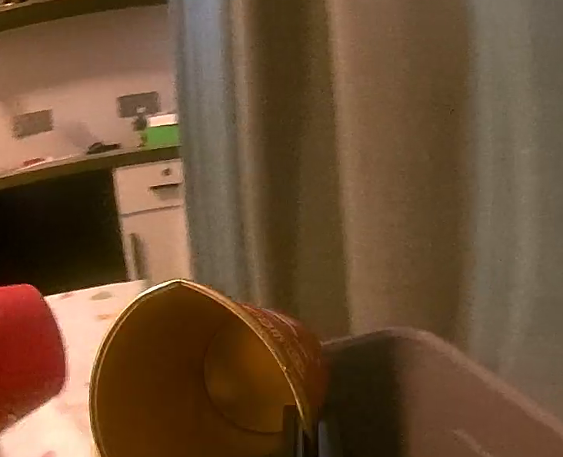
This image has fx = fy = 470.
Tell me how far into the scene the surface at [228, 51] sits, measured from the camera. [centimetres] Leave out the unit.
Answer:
55.8
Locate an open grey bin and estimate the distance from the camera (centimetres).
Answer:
[504, 418], 27.4 centimetres
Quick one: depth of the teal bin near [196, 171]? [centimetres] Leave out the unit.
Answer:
Teal bin not found.
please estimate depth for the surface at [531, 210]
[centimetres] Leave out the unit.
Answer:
25.6
